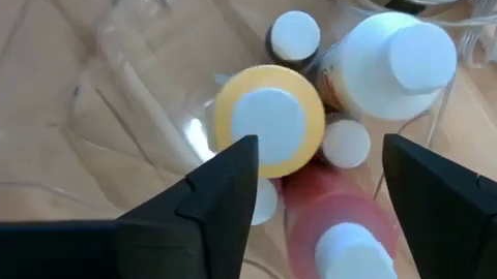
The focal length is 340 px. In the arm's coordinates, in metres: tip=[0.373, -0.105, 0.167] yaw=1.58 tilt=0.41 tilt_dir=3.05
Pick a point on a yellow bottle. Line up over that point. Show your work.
Yellow bottle: pixel (267, 118)
Going straight down, the gripper lands at: (314, 140)
Error right in the image: about -0.022 m
Error up in the image: about 0.009 m
Image right, in the arm's axes = (cos(yaw), sin(yaw)) = (cos(1.58), sin(1.58)) = (-0.009, 1.000)
Image up, in the arm's axes = (-sin(yaw), cos(yaw)) = (-1.000, -0.009)
Move = error right * image right + error up * image up = -0.022 * (-0.009, 1.000) + 0.009 * (-1.000, -0.009) = (-0.009, -0.022) m
Goal = tip + move = (0.373, -0.105) + (-0.009, -0.022) = (0.364, -0.127) m
Length of the move = sqrt((-0.009)^2 + (-0.022)^2) = 0.024 m
Lined up already (within 0.02 m)? 0.024 >= 0.02, so no
